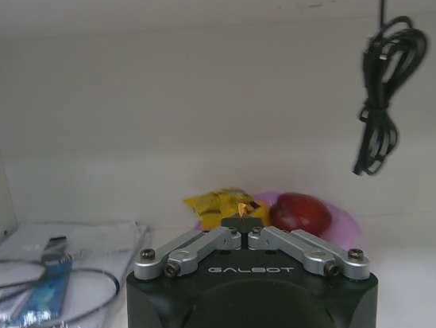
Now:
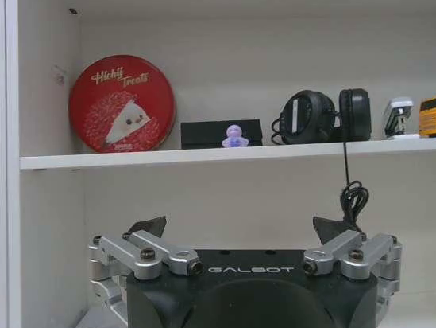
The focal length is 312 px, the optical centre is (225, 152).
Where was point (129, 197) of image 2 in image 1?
[49, 82]
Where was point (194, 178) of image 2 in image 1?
[140, 53]
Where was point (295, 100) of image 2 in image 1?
out of view
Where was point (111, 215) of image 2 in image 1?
[27, 109]
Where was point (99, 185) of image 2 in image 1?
[2, 65]
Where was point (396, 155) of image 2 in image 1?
out of view
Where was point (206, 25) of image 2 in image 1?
out of view
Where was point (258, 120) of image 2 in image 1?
out of view
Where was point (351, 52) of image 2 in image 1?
out of view
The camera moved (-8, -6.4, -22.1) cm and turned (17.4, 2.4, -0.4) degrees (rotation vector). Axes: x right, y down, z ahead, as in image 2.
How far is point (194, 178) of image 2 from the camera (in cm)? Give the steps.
Match in image 1: (140, 53)
Lens distortion: small
Corrected for the turn = (140, 53) rotated by (-17.4, -2.4, 0.4) degrees = (130, 150)
Shift in x = 130 − 194 = -64 px
Pixels from centre = 130 − 225 = -95 px
Depth = (focal length × move right − pixels from centre × move ahead) / shift = (312 × (-8) − (-95) × (-22.1)) / (-64) = (-2496 − 2099.5) / (-64) = -4595.5 / (-64) = 71.8 cm
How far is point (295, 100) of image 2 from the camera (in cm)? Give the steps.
Match in image 1: out of view, so can't triangulate
Depth ≈ 54.8 cm
